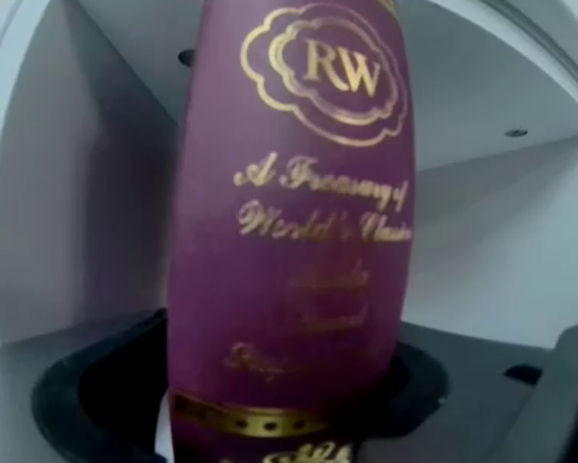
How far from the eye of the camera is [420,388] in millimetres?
63

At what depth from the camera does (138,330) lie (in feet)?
0.282

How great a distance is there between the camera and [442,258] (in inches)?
8.66

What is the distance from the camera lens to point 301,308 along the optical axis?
0.052m

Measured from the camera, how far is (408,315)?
259 mm

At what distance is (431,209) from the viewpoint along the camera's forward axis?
237mm

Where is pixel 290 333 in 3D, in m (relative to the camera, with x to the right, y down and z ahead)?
(0.001, 0.023, 0.052)

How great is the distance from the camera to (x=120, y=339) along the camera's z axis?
75 mm

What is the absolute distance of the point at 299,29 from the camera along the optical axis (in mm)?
42

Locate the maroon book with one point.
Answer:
(290, 223)

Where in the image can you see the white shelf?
(69, 192)

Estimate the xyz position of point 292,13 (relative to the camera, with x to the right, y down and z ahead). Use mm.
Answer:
(3, -51, 41)
